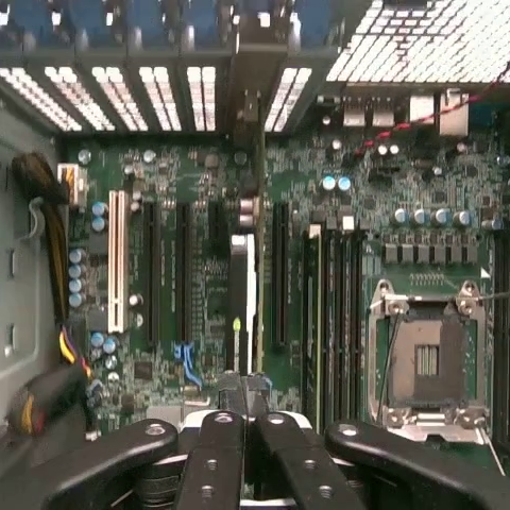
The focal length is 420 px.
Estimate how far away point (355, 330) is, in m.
0.268
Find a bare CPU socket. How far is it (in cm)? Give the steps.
Pixel: (426, 362)
Edge pixels: (425, 435), (427, 294)
Size in pixels = √((427 - 425)² + (435 - 294)²) = 141 px
Real size ≈ 8.8 cm
Distance = focal length × real size / size in pixels = 420 × 8.8 / 141 = 26.2 cm
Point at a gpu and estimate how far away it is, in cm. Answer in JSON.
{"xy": [242, 299], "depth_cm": 19.1}
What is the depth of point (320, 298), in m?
0.264
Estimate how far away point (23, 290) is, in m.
0.227
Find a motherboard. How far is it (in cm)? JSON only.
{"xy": [199, 171], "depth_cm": 27.1}
